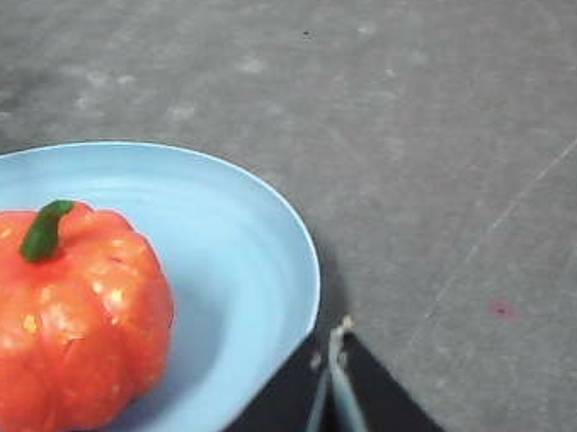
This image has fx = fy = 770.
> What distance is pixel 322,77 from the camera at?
0.454 m
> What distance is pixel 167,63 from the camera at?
0.480 m
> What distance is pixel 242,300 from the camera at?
0.304 m
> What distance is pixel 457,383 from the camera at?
0.269 m
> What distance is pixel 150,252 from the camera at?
0.255 m
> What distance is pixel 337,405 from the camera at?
0.107 m
